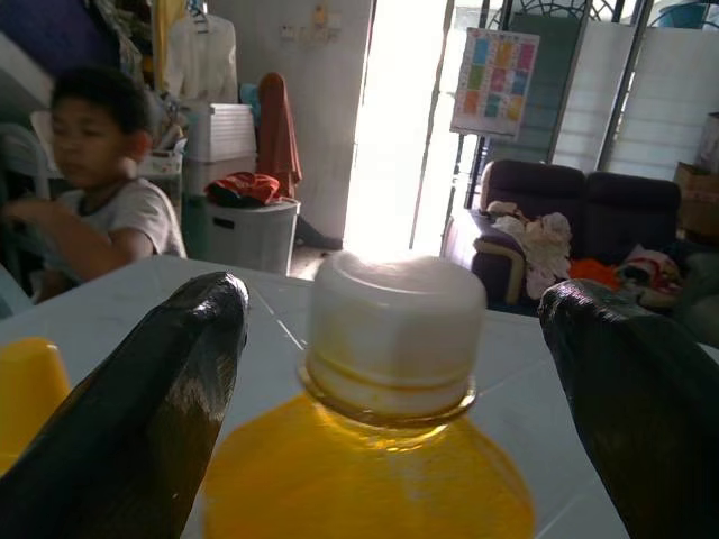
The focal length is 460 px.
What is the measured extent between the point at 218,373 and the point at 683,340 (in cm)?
7.5

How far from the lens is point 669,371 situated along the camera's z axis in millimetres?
64

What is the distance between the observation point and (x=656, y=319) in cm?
7.5

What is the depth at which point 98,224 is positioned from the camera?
888mm

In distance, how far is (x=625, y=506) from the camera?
0.07 metres

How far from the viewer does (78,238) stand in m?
0.80

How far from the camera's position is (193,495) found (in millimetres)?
73

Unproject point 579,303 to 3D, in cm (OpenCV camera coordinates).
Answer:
(4.2, 0.7, 8.8)

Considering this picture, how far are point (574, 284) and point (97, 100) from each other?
3.153ft

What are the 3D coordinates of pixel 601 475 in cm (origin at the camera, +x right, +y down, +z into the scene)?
(4.3, 3.7, 8.1)

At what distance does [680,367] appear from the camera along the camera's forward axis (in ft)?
0.21

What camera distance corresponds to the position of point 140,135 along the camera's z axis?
0.89m

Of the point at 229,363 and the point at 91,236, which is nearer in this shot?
the point at 229,363

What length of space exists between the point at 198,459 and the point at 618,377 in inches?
2.70

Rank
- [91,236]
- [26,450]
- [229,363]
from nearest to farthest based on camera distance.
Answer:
[26,450] < [229,363] < [91,236]

